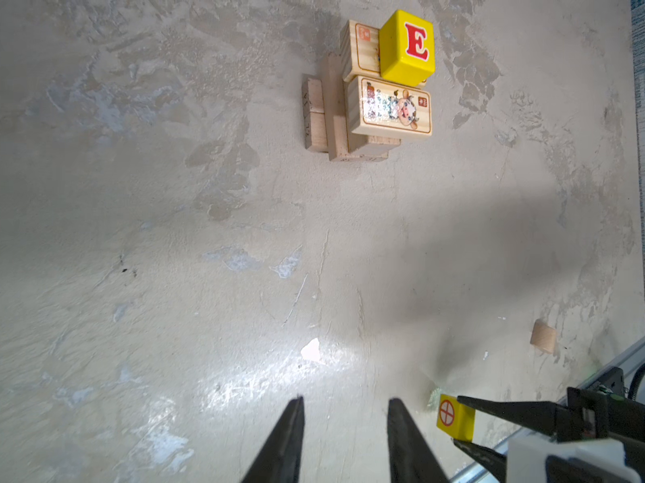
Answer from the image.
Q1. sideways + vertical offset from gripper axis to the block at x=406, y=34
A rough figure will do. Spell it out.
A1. One inch right, four inches up

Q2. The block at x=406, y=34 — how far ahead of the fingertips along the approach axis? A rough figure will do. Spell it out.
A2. Five inches

